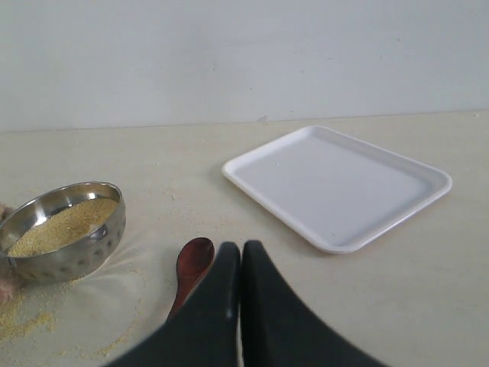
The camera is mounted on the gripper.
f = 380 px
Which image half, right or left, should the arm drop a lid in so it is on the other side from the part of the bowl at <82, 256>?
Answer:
right
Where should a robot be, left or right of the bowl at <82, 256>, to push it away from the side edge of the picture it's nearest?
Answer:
left
